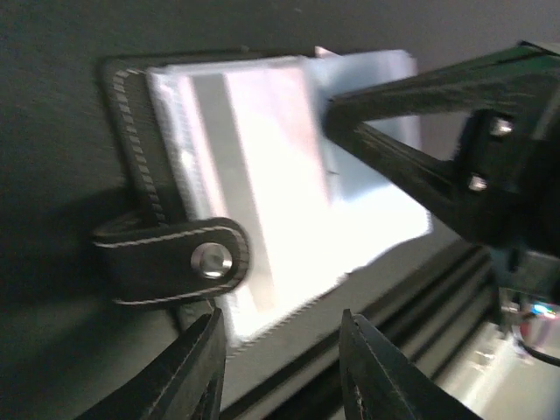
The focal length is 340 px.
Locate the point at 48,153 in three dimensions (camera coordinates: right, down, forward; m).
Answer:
(-0.059, -0.015, 0.086)

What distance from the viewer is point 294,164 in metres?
0.130

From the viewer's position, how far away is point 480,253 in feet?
0.979

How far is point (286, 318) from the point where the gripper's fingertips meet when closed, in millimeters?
48

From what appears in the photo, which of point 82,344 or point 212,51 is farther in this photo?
point 212,51

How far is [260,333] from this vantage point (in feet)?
0.424

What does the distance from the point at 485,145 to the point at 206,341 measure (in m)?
0.110

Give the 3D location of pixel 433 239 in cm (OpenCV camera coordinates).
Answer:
(10.4, 1.8, 23.3)

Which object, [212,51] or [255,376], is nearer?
[212,51]

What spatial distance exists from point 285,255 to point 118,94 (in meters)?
0.076

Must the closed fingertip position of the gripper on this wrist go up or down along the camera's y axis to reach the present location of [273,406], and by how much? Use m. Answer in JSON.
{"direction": "down", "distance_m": 0.048}

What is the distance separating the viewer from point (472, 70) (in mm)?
117

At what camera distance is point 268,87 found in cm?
12.0

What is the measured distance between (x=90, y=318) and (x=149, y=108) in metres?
0.062

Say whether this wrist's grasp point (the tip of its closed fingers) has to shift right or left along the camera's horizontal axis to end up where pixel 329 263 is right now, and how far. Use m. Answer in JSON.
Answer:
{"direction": "right", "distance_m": 0.020}

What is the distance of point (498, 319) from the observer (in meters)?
0.318

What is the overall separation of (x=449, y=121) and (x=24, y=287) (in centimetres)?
25.1

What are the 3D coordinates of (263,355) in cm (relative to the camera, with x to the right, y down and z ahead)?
(-0.7, 5.7, 13.7)

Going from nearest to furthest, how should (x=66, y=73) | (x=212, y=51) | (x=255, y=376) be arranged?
(x=66, y=73)
(x=212, y=51)
(x=255, y=376)

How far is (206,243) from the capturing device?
0.091 metres

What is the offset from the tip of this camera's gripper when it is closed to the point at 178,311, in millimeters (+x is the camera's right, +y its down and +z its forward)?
(-34, -1, 15)

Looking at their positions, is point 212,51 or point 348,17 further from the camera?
point 348,17

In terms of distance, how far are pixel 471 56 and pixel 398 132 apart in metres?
0.140

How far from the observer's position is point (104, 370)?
9.8 centimetres

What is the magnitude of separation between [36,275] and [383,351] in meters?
0.085

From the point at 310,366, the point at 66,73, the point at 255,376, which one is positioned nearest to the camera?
the point at 66,73

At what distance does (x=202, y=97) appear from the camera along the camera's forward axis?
0.105 metres
